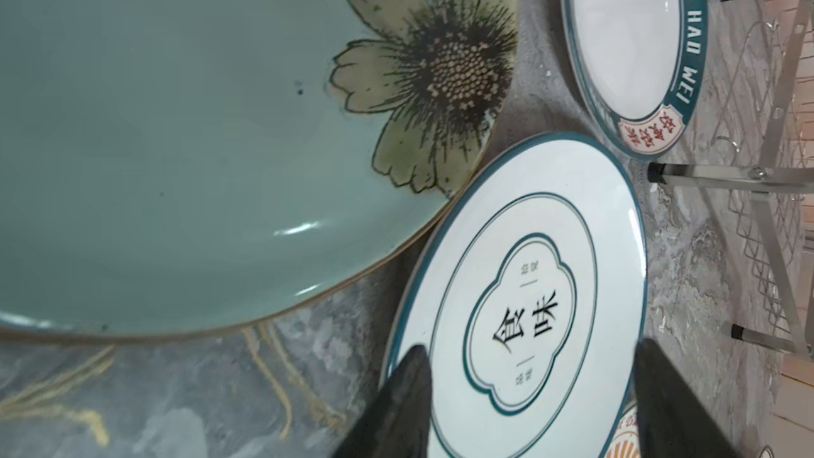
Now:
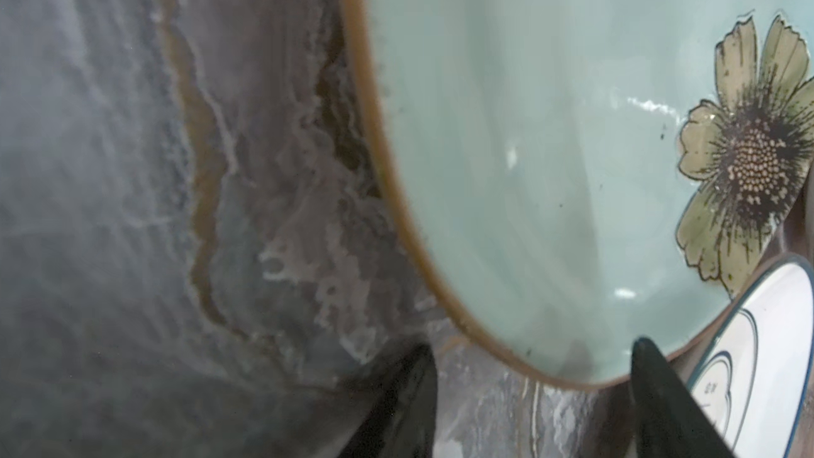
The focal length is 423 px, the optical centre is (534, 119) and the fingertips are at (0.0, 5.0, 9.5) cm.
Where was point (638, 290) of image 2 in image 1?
[325, 219]
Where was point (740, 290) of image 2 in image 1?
[460, 187]
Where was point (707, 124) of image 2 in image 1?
[371, 60]
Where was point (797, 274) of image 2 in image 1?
[565, 147]
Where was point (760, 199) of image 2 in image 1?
[473, 102]
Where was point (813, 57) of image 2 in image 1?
out of view
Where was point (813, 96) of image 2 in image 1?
out of view
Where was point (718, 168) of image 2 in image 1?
[412, 92]
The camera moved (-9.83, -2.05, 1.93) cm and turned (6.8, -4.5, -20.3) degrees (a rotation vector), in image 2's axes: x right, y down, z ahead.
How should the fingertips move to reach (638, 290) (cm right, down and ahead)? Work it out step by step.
In image 1: (325, 219)
Lens distortion: small
With the camera's turn undone = (325, 219) rotated by (-6.8, 4.5, 20.3) degrees = (330, 195)
Shift in x = 330 - 638 = -308 px
Pixels from centre = 330 - 534 = -204 px
Depth = (focal length * move right - pixels from centre * move ahead) / shift = (423 * (-9.83) - (-204) * 1.93) / (-308) = (-4158.09 - (-393.72)) / (-308) = -3764.37 / (-308) = 12.2 cm
Right of the camera ~ 3.0 cm
Down from the camera ~ 4.6 cm
From the fingertips = (right, down, depth) - fingertips = (3.0, 4.6, 12.2) - (0.0, 5.0, 9.5) = (3.0, -0.4, 2.7) cm
Would closing now pinch that exact spot? no
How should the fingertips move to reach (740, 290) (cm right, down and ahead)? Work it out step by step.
In image 1: (460, 187)
Lens distortion: small
With the camera's turn undone = (460, 187) rotated by (-6.8, 4.5, 20.3) degrees = (464, 213)
Shift in x = 464 - 740 = -276 px
Pixels from centre = 464 - 534 = -70 px
Depth = (focal length * move right - pixels from centre * move ahead) / shift = (423 * (-9.83) - (-70) * 1.93) / (-276) = (-4158.09 - (-135.1)) / (-276) = -4022.99 / (-276) = 14.6 cm
Right of the camera ~ 7.1 cm
Down from the camera ~ 5.5 cm
From the fingertips = (right, down, depth) - fingertips = (7.1, 5.5, 14.6) - (0.0, 5.0, 9.5) = (7.1, 0.5, 5.1) cm
Would closing now pinch that exact spot? no
